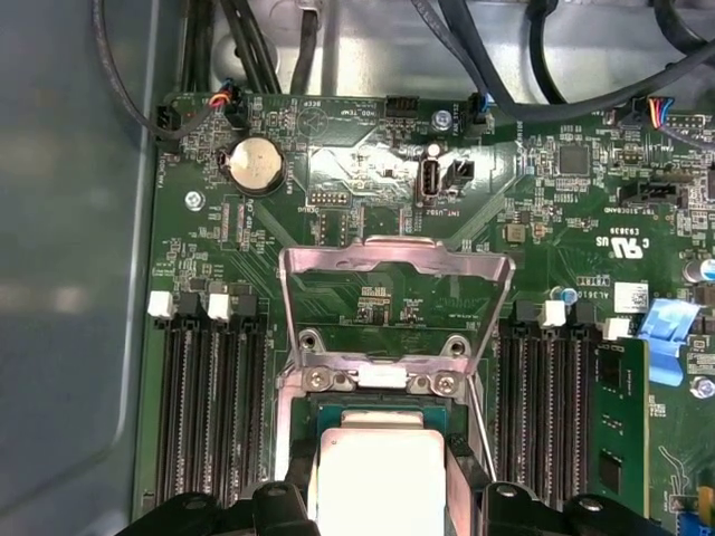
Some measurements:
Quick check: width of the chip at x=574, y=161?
Approx. 1.2 cm.
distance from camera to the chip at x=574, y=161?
Approx. 17.1 cm.
